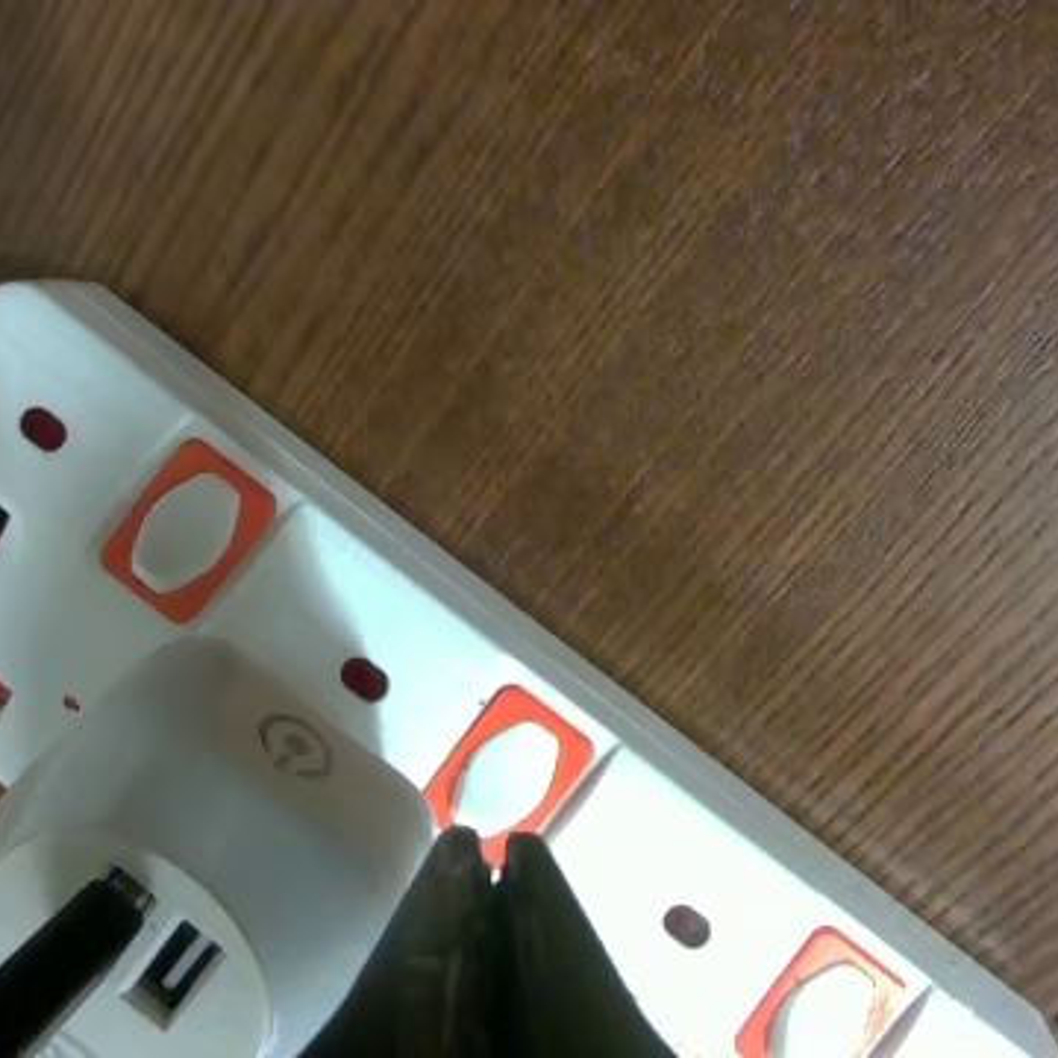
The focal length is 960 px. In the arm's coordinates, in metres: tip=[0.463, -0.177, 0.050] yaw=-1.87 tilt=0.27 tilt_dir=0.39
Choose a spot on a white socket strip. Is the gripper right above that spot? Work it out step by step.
White socket strip: pixel (60, 509)
Where the gripper would land: (546, 731)
Gap right in the picture ≈ -0.065 m
Gap up in the picture ≈ 0.029 m
Picture right, in the arm's axes = (cos(yaw), sin(yaw)) = (cos(-1.87), sin(-1.87)) = (-0.295, -0.956)
Picture up, in the arm's axes = (-sin(yaw), cos(yaw)) = (0.956, -0.295)
Move = gap right × picture right + gap up × picture up = -0.065 × (-0.295, -0.956) + 0.029 × (0.956, -0.295) = (0.047, 0.054) m
Target = tip + move = (0.463, -0.177) + (0.047, 0.054) = (0.510, -0.123) m
Length of the move = √(0.047² + 0.054²) = 0.072 m
Lined up (within 0.02 m)? 0.072 ≥ 0.02, so no
